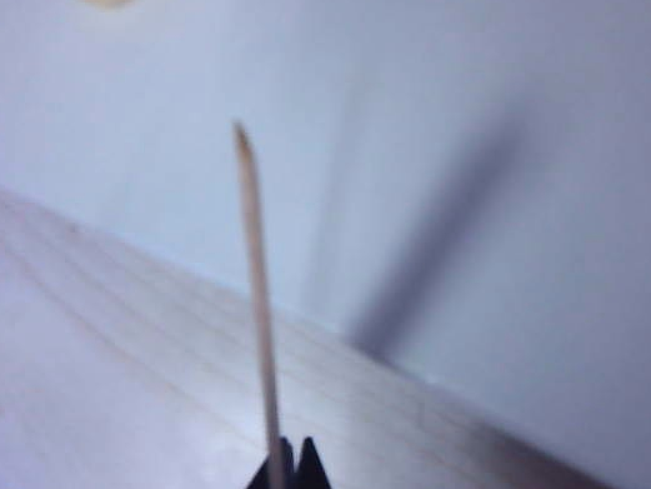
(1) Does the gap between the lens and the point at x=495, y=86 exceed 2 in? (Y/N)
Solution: Y
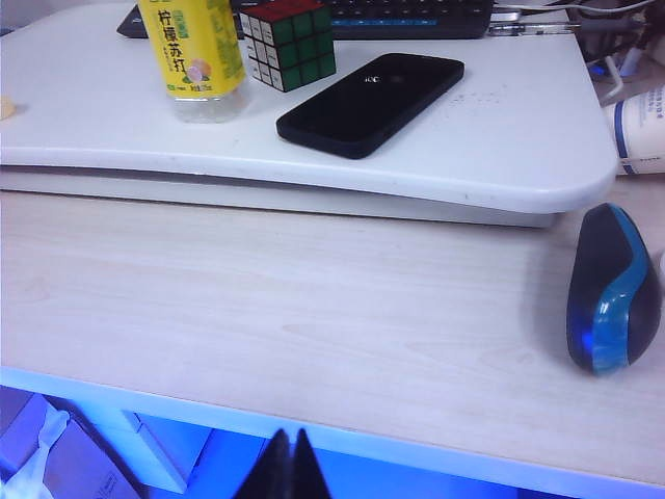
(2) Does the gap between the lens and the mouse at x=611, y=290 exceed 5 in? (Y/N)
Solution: Y
